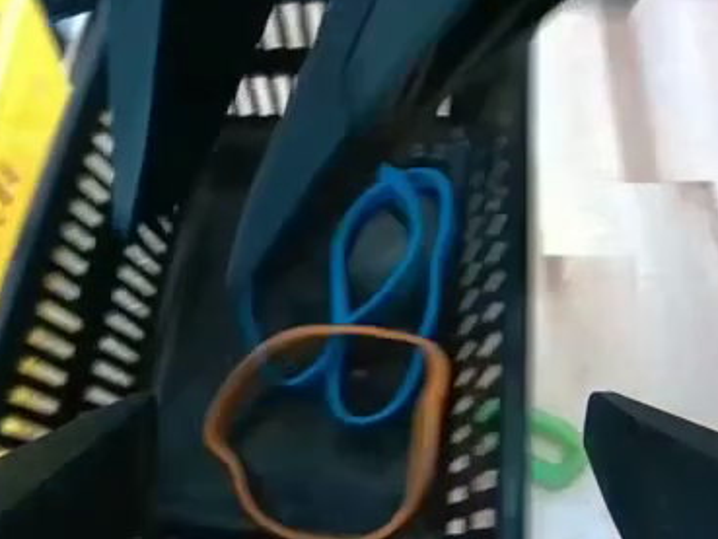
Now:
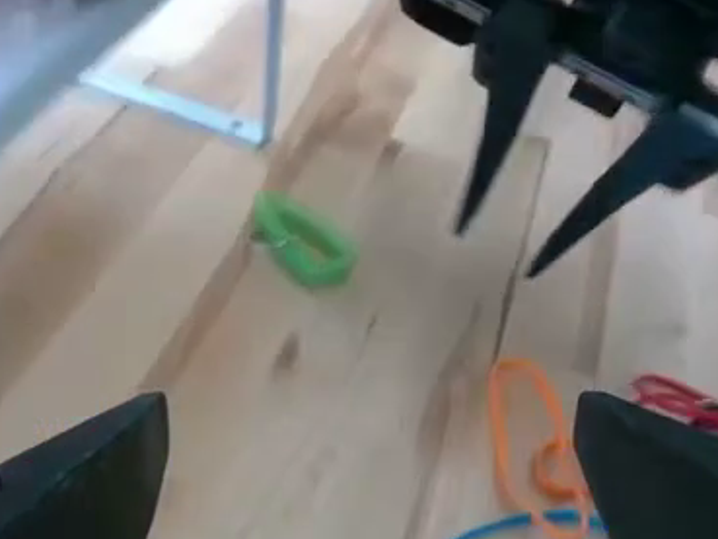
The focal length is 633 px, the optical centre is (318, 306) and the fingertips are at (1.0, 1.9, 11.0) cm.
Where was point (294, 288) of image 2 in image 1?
[546, 499]
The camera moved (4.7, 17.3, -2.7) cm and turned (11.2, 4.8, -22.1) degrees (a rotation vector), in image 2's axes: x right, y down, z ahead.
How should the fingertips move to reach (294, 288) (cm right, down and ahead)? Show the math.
In image 1: (546, 499)
Lens distortion: small
With the camera's turn undone = (546, 499) rotated by (-11.2, -4.8, 22.1) degrees = (388, 705)
Shift in y = 705 − 288 = 417 px
Pixels from centre = 705 − 306 = 399 px
Depth = (focal length × move down − pixels from centre × move ahead) / shift = (633 × 17.3 − 399 × (-2.7)) / 417 = (10950.9 − (-1077.3)) / 417 = 12028.2 / 417 = 28.8 cm
Right of the camera = (x − centre x) × depth / focal length = (294 − 318) × 28.8 / 633 = -1.1 cm
Down from the camera = (y − centre y) × depth / focal length = (288 − 306) × 28.8 / 633 = -0.8 cm
From the fingertips = (right, down, depth) − fingertips = (-1.1, -0.8, 28.8) − (1.0, 1.9, 11.0) = (-2.1, -2.7, 17.8) cm
Between the fingers? no
